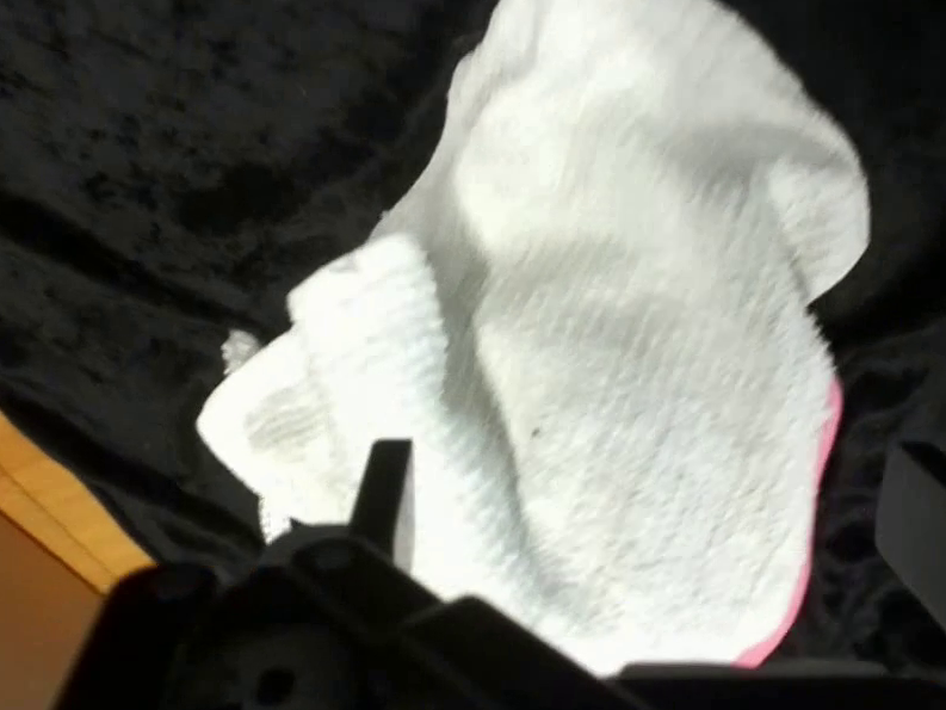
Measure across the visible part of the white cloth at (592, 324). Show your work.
Physical span: about 15.8 cm
Endpoints: (409, 191), (815, 486)
Span in pixels = sqrt((815 - 409)^2 + (486 - 191)^2) = 502 px
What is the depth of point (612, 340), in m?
0.246
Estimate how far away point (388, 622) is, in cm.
9.7
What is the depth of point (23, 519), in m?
0.455
